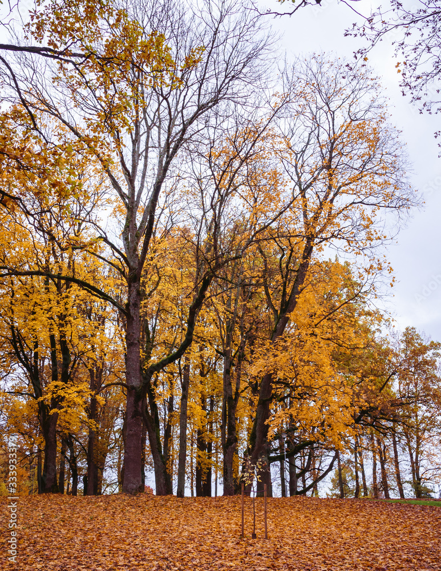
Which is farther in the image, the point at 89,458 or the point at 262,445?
the point at 89,458

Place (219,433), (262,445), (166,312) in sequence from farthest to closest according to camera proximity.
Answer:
(219,433) → (166,312) → (262,445)

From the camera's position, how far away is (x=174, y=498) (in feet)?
34.8

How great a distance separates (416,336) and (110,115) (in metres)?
18.7

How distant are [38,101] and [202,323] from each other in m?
9.82

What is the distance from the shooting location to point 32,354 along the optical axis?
14484mm

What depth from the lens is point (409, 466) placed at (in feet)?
68.9

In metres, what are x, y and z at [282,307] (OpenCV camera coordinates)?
(2.20, 0.79, 13.46)

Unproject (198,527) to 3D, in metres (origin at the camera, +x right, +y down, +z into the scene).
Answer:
(-0.40, 4.43, 6.90)

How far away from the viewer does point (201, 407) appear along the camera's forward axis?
1830 cm

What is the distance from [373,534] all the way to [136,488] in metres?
5.59

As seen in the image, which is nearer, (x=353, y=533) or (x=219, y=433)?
(x=353, y=533)

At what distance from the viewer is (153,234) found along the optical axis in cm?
1518

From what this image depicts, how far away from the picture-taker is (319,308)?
12.2 metres

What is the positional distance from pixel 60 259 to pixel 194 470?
1476cm

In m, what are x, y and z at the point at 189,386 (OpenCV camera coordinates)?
(-1.51, 4.93, 18.41)

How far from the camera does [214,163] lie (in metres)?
9.59

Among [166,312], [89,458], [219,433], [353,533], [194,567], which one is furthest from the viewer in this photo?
[219,433]

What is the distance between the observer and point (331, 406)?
33.2 ft

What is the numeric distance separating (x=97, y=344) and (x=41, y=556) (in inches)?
343

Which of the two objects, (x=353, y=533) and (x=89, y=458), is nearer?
(x=353, y=533)

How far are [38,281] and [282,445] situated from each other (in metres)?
11.8

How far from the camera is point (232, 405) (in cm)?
1406
